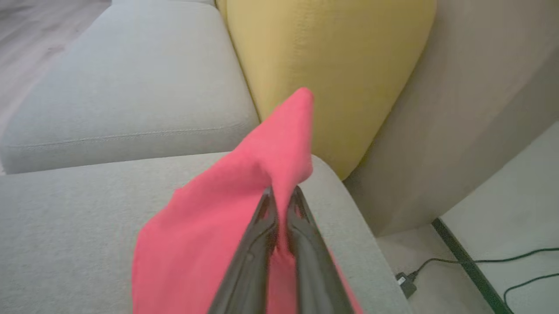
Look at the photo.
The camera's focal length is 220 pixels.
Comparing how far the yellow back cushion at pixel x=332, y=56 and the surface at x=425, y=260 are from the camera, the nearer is the yellow back cushion at pixel x=332, y=56.
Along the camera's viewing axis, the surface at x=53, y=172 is thirty-three centimetres out.
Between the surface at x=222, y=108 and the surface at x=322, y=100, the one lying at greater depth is the surface at x=222, y=108.
